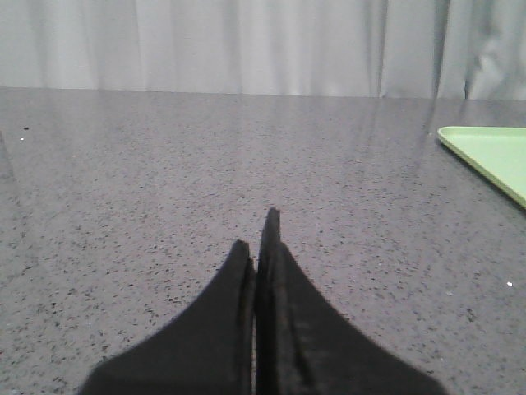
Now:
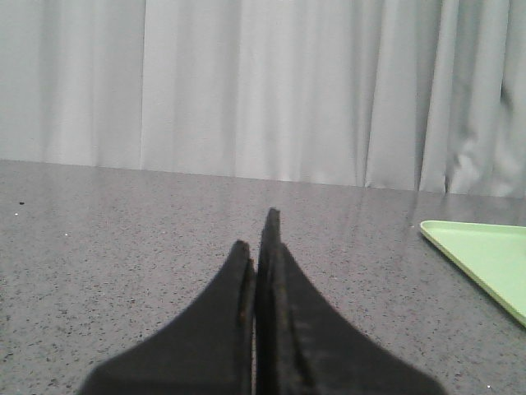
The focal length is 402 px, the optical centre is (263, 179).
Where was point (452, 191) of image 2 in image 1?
[472, 96]
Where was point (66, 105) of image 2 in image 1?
[59, 24]
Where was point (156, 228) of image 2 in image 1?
[164, 147]
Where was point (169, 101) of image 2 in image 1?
[167, 13]
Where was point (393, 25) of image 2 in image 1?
out of view
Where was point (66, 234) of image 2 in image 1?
[74, 156]
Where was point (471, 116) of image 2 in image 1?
[496, 12]
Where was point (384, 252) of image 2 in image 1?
[400, 160]
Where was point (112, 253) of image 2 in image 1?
[121, 173]
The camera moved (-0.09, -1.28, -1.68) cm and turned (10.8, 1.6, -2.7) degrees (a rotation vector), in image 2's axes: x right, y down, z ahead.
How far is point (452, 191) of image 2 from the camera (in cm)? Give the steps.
Match in image 1: (472, 96)
Lens distortion: small
With the camera's turn undone = (472, 96) rotated by (-10.8, -1.6, 2.7) degrees = (456, 183)
Shift in y = 183 − 191 = -8 px, too small to triangulate
Depth by eye ≈ 81.1 cm
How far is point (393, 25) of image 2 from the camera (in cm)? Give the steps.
Match in image 1: out of view, so can't triangulate
Depth by eye ≈ 72.5 cm
